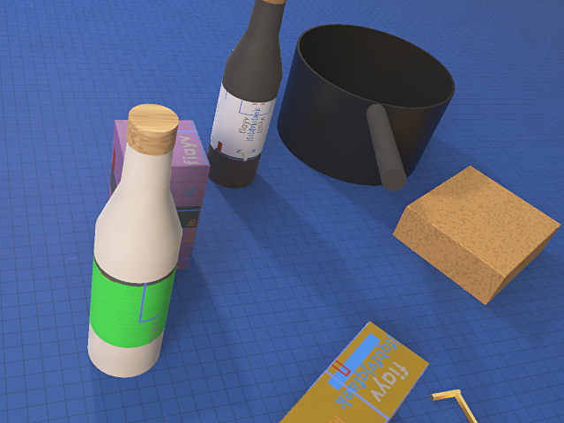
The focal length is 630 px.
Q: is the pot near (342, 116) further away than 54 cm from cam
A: Yes
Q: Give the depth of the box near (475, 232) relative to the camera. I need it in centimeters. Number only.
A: 68
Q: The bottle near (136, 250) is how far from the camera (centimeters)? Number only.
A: 41
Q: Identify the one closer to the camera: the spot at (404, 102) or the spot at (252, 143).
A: spot at (252, 143)
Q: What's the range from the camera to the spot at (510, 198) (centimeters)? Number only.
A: 75
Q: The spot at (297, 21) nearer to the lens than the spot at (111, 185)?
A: No
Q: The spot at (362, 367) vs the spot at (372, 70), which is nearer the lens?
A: spot at (362, 367)
